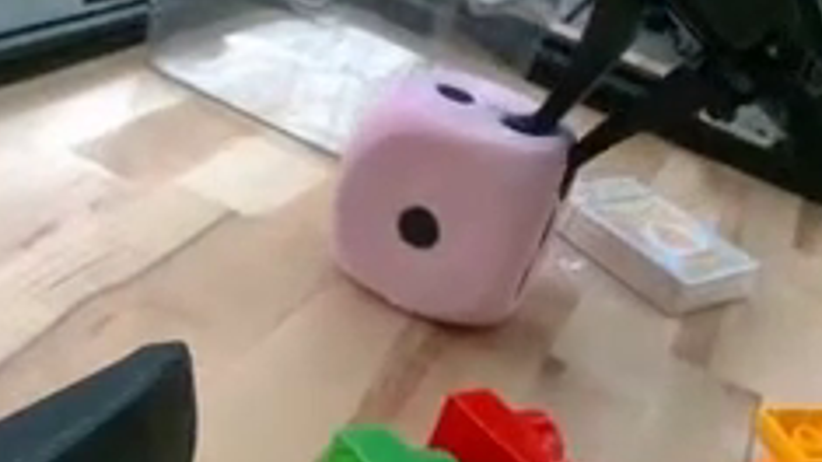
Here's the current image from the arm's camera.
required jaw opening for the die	8.4 cm.
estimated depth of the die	42.8 cm.
